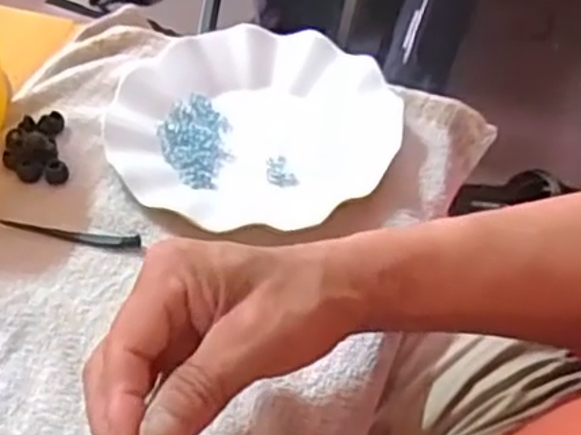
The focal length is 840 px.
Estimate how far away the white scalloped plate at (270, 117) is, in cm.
54.8
